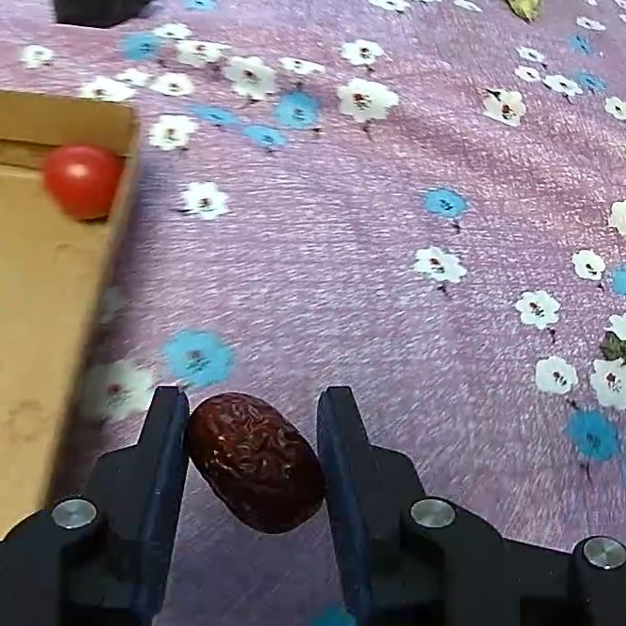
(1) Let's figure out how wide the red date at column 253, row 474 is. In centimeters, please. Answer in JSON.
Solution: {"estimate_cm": 2.1}
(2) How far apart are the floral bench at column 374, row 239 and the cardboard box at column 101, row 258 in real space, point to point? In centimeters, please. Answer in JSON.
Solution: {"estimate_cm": 11.1}
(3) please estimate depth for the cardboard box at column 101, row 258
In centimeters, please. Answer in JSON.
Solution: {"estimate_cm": 17.3}
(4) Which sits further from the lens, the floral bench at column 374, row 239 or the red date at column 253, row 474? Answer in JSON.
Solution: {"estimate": "floral bench"}
